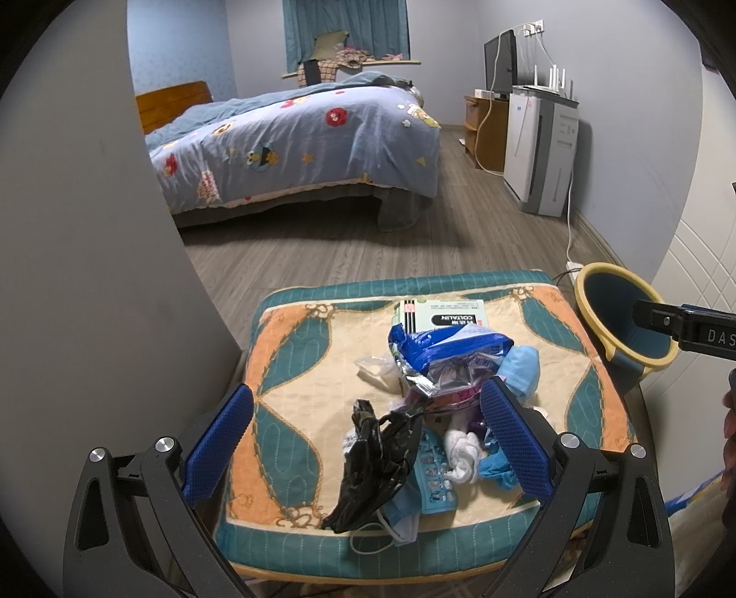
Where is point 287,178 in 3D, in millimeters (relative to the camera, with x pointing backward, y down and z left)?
(-960, -468, 305)

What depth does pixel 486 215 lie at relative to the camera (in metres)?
1.14

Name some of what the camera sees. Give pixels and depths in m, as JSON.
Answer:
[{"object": "blister pack", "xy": [435, 474], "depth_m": 0.229}, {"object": "white tissue", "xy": [462, 448], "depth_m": 0.245}, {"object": "black plastic bag", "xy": [377, 464], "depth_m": 0.169}, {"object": "cushion", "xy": [295, 428], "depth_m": 0.305}]

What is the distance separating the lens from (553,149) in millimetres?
909

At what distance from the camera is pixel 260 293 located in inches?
33.66

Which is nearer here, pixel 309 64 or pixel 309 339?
pixel 309 339

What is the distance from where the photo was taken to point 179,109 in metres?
1.73

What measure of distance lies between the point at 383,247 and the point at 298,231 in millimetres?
382

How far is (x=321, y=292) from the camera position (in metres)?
0.46

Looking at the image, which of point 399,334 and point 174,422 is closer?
point 399,334

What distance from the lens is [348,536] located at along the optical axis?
0.21m

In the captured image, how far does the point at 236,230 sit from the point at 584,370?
4.425 feet

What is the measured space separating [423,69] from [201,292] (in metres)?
3.36

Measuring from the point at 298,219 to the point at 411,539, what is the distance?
3.986ft

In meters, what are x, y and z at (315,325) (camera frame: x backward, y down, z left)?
(-0.418, 0.033, 0.080)

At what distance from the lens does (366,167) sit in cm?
87.1

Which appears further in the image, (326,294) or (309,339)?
(326,294)

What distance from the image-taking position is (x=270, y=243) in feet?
3.53
